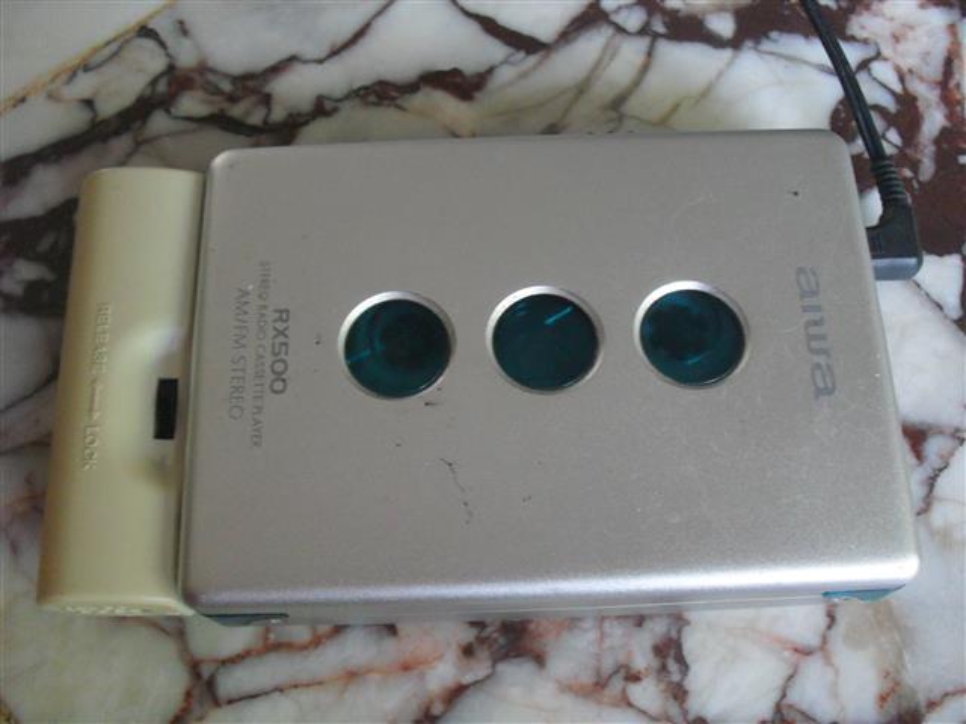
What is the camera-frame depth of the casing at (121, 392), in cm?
18.2
